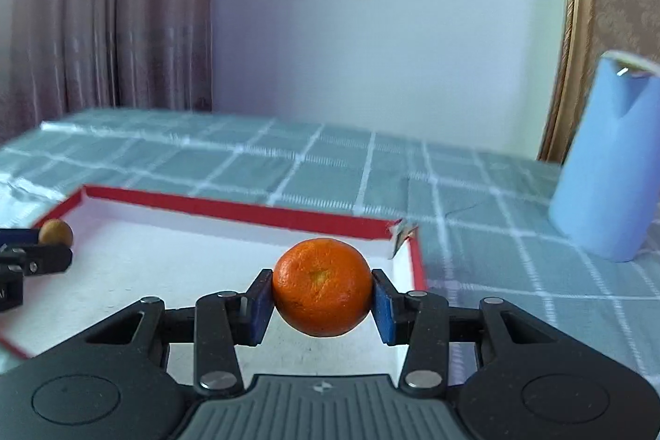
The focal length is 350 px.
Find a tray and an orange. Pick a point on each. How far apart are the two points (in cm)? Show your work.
Tray: pixel (173, 248), depth ≈ 27.9 cm
Orange: pixel (321, 279), depth ≈ 12.0 cm
Gap across the image ≈ 12.7 cm
Depth gap = 27.9 - 12.0 = 15.9 cm
Total distance = √(gap across the image² + depth gap²) = √(12.7² + 15.9²) = 20.3 cm
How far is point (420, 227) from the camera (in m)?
0.34
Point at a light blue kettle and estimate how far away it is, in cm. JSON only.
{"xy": [609, 189], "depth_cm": 29.6}
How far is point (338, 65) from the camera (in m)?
1.09
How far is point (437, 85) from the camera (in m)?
0.97
